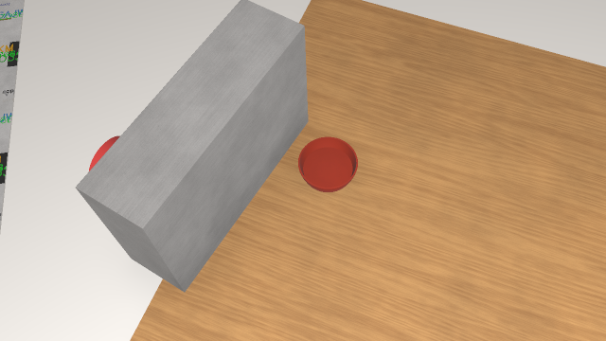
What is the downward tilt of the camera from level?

61 deg.

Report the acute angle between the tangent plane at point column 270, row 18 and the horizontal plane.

0 deg.

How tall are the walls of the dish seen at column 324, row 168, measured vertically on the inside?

0.012 metres.

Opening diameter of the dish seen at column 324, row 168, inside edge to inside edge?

0.054 metres.

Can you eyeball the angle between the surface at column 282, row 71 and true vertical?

0 deg.

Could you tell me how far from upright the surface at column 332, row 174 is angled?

90 deg.

